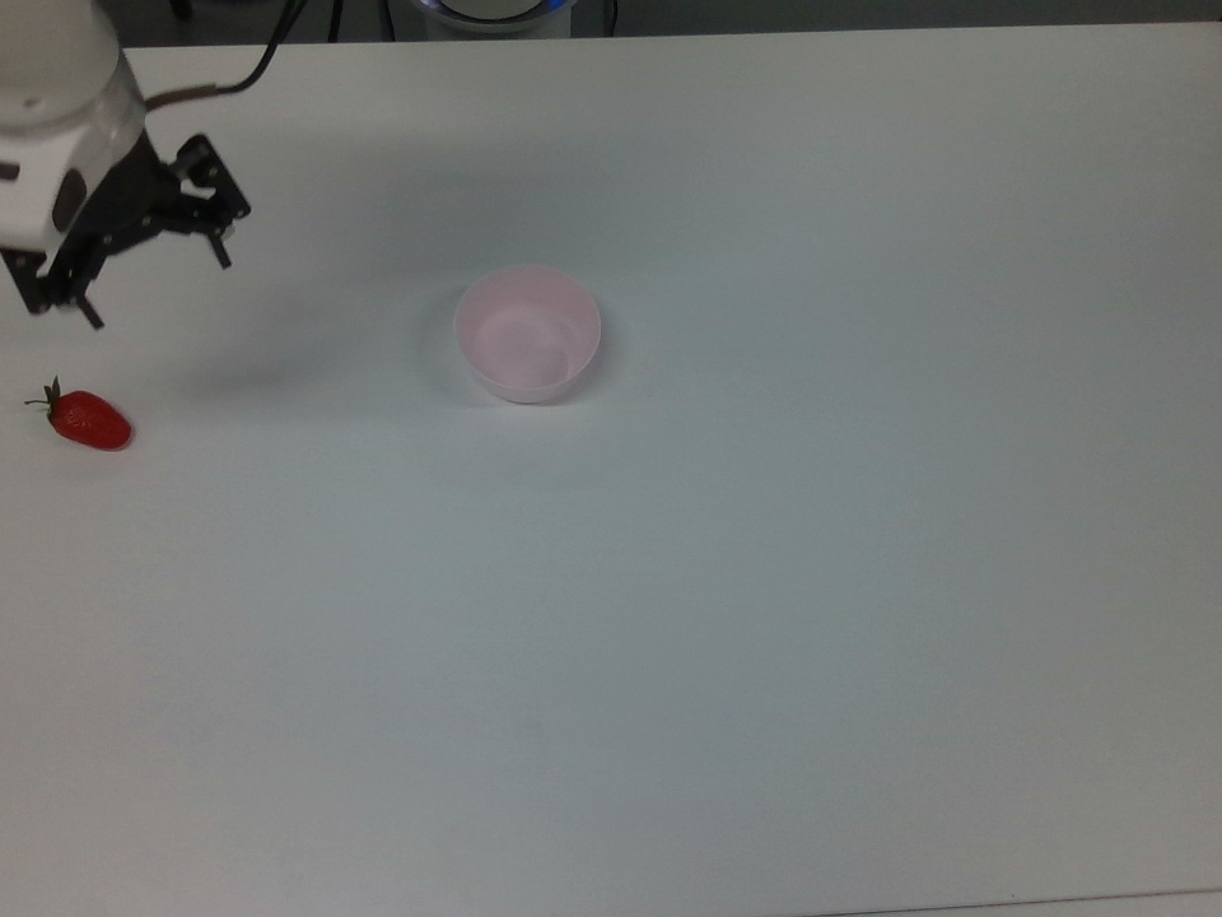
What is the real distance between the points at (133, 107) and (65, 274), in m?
0.17
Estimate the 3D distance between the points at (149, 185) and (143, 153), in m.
0.02
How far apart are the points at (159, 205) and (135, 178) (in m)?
0.06
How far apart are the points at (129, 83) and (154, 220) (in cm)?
11.3
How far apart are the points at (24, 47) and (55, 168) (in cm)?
6.7
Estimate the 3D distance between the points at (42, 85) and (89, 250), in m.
0.16
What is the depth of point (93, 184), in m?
0.60
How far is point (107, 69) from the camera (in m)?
0.58
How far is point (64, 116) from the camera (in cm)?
56.9
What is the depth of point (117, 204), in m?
0.65
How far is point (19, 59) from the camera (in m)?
0.53
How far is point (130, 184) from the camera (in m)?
0.64
